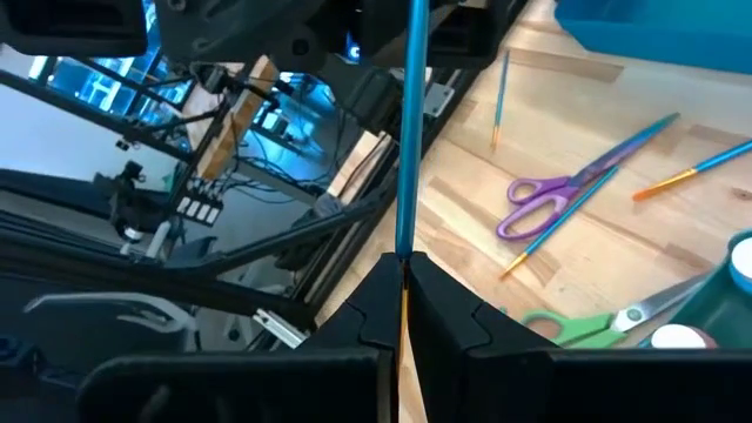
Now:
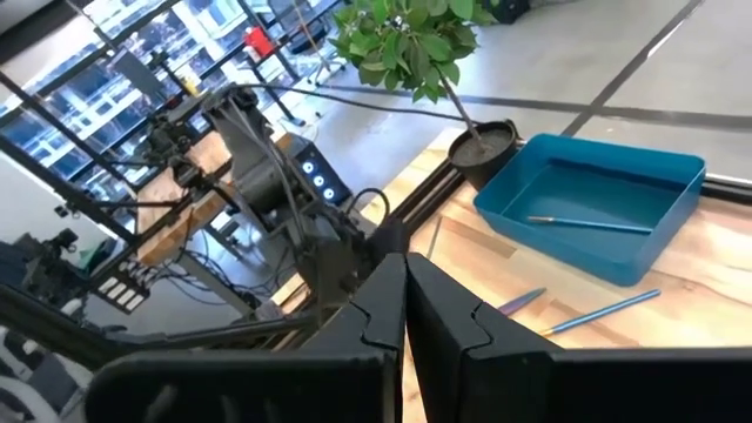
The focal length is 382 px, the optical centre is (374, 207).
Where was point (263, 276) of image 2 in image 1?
[325, 166]
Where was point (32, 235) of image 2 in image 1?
[103, 173]
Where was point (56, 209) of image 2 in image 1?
[118, 144]
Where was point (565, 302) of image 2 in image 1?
[715, 126]
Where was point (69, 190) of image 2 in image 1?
[119, 125]
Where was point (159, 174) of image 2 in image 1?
[194, 86]
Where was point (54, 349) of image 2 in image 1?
[122, 286]
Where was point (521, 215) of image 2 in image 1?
[627, 17]
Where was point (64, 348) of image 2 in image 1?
[128, 282]
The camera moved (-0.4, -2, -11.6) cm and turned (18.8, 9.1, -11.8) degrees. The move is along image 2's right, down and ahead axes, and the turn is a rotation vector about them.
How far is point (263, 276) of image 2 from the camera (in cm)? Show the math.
Same point in image 1: (325, 166)
Lens distortion: small
Without the rotation = (325, 166) rotated by (-18.8, -9.1, 11.8) degrees = (257, 277)
Disparity in x = 257 - 263 = -6 px, too small to triangulate
Depth ≈ 226.4 cm
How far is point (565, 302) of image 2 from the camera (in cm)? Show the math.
Same point in image 1: (715, 126)
Lens distortion: small
Without the rotation = (715, 126) rotated by (-18.8, -9.1, 11.8) degrees = (618, 313)
Disparity in x = 618 - 565 = 53 px
Pixels from centre = 618 - 374 = 244 px
Depth = (focal length · move right - pixels from centre · move ahead) / disparity = (382 · (-0.4) - 244 · (-11.6)) / 53 = (-152.8 - (-2830.4)) / 53 = 2677.6 / 53 = 50.5 cm
